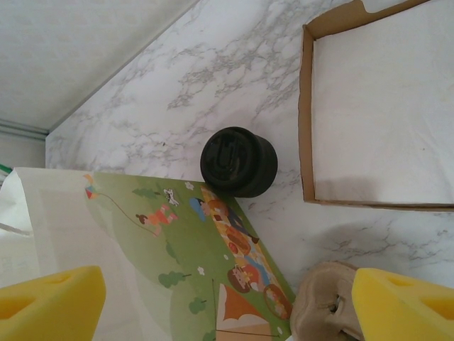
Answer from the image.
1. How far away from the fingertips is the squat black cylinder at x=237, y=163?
~25.3 cm
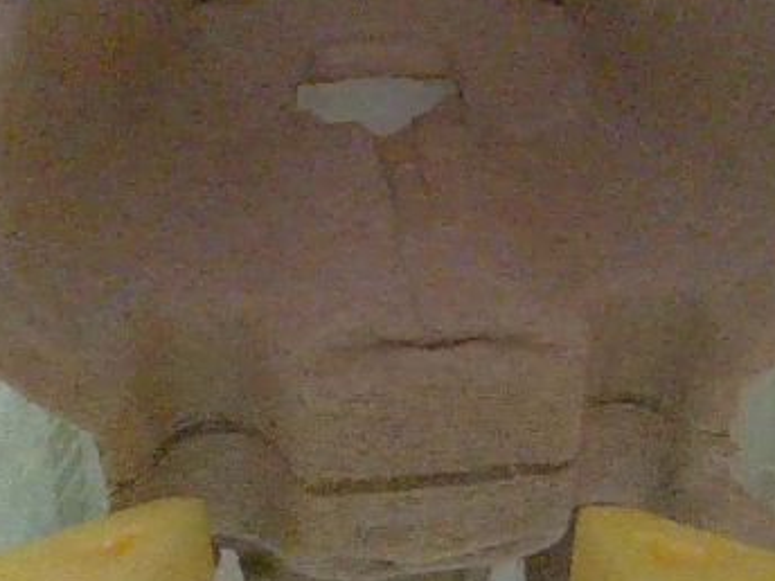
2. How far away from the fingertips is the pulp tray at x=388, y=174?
~4.4 cm
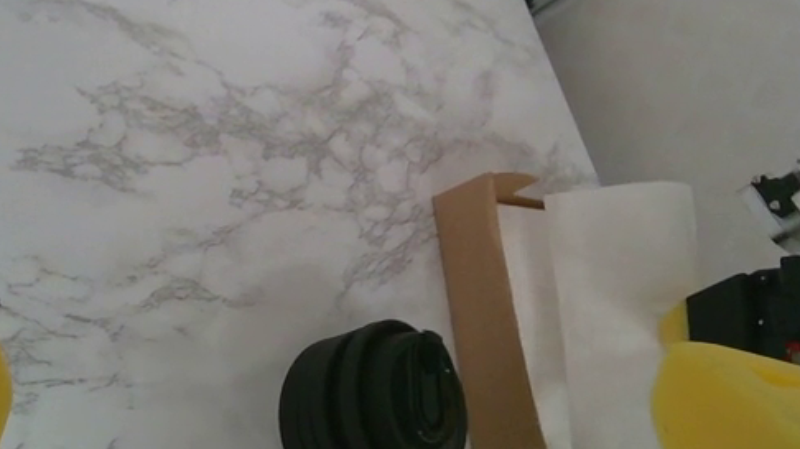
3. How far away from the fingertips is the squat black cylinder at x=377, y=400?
~22.4 cm
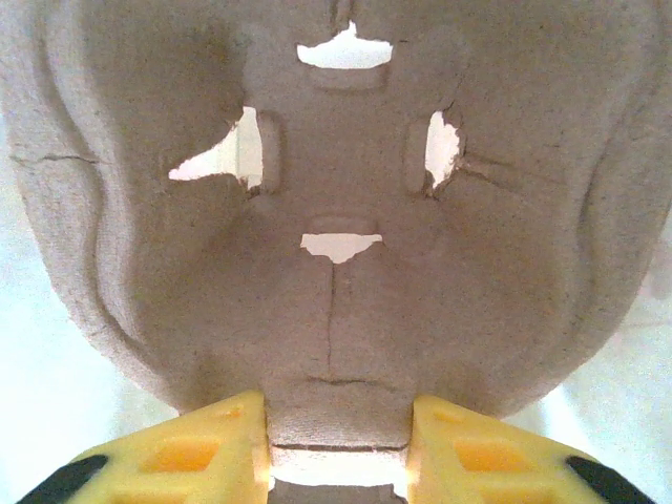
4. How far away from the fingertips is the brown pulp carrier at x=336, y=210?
~4.8 cm
